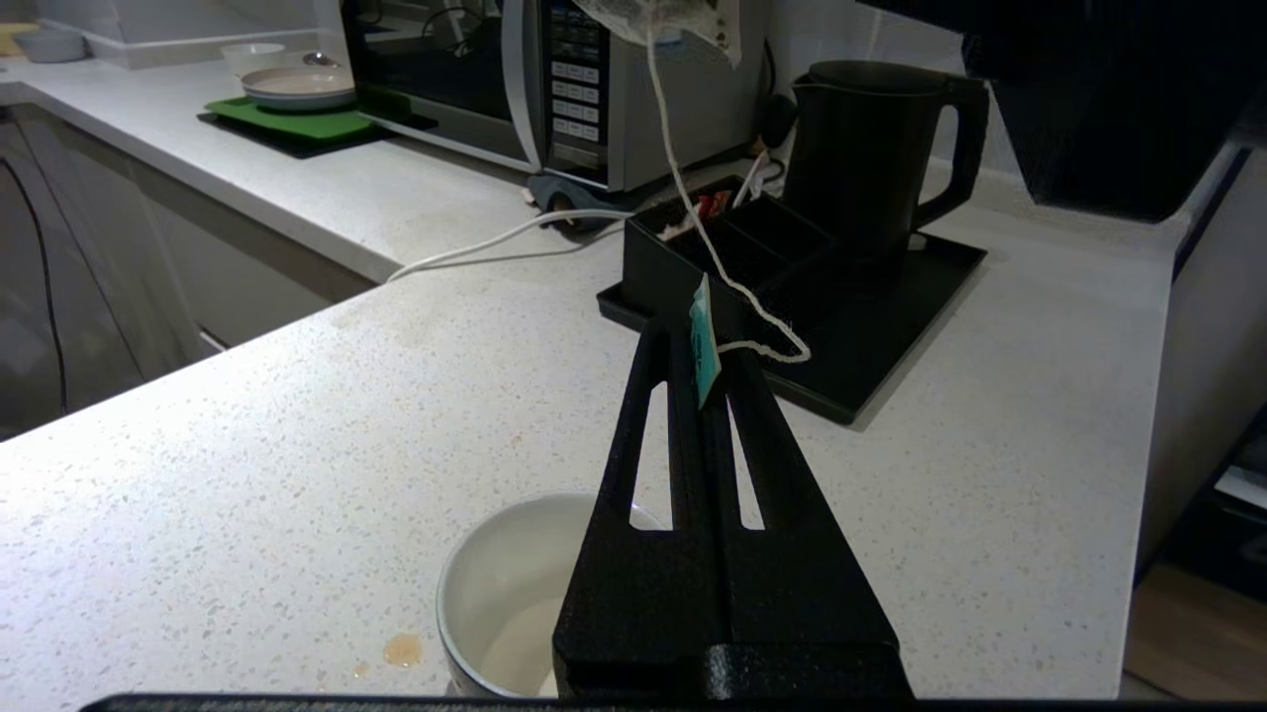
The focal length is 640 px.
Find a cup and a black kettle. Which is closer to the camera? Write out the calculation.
Cup: pixel (240, 55), depth ≈ 121.2 cm
Black kettle: pixel (873, 102), depth ≈ 52.7 cm
Compare the depths: 52.7 < 121.2
Answer: black kettle
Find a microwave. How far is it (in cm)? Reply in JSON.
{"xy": [503, 80], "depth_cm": 74.2}
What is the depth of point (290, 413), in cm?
44.5
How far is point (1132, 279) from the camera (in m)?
0.66
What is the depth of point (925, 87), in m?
0.54
